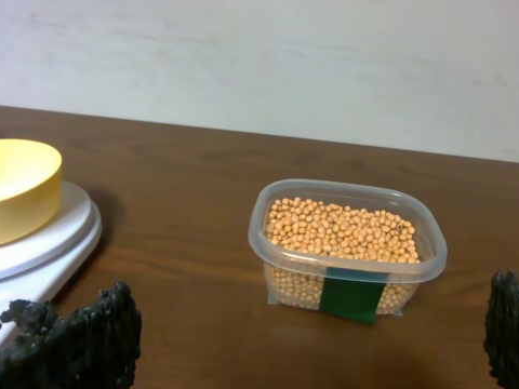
Is the gripper to the left or right of the white scale at pixel (23, 269) in the image? Format: JSON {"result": "right"}
Is the gap between the gripper fingertips and the pale yellow bowl at pixel (11, 166) larger than 17 centimetres, measured in a straight line? Format: JSON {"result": true}
Is the white scale at pixel (23, 269) down or up from the pale yellow bowl at pixel (11, 166) as it appears in the image? Format: JSON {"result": "down"}
